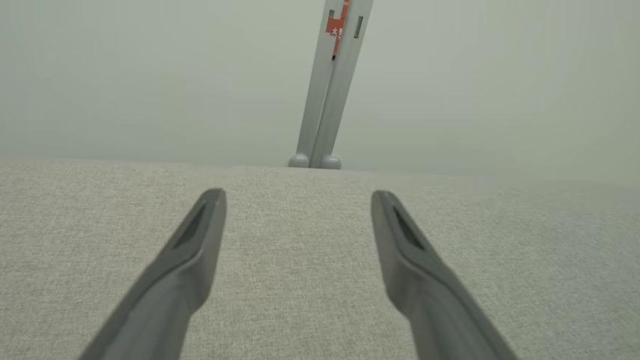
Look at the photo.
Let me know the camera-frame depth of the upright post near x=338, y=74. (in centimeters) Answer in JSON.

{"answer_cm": 65.3}

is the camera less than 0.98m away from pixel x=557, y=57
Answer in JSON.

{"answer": true}

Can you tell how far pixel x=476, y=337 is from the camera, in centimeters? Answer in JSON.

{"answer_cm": 6.7}

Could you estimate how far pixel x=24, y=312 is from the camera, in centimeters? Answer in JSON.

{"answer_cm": 17.7}

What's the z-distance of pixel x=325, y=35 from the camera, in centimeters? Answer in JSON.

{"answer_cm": 61.2}

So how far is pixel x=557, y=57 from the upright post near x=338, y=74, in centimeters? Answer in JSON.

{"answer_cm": 44.7}

